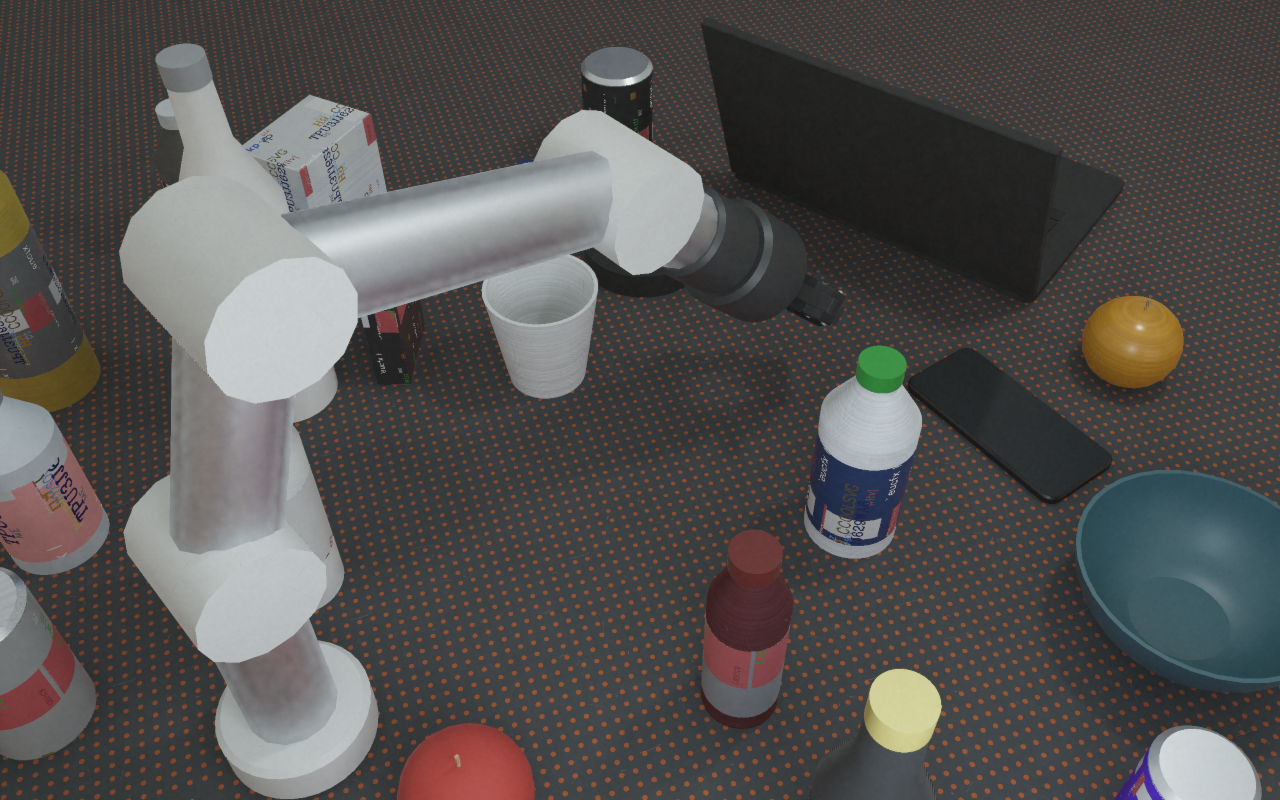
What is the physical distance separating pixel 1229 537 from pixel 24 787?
804mm

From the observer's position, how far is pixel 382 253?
20.70 inches

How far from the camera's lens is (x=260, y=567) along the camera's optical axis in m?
0.552

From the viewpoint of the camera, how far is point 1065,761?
27.81 inches

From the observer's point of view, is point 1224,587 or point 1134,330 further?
point 1134,330

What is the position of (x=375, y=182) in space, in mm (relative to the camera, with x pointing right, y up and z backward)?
(-223, 183, -961)

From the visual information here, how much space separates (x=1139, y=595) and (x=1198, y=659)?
5.5 cm

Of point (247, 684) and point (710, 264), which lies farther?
point (710, 264)

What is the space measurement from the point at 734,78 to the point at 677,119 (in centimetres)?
21.5

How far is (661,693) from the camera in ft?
2.429

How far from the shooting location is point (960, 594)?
2.595 feet

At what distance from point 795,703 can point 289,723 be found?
1.026 ft

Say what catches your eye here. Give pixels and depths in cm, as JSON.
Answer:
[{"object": "cup", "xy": [549, 346], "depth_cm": 86.8}, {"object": "laptop", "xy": [903, 165], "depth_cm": 94.4}]

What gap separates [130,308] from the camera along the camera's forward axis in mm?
1001

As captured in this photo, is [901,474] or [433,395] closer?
[901,474]

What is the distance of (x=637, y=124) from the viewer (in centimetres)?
106.3

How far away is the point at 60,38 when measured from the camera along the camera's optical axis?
1.326 meters

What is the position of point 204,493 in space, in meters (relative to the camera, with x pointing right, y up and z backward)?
(-0.203, -0.044, -0.531)
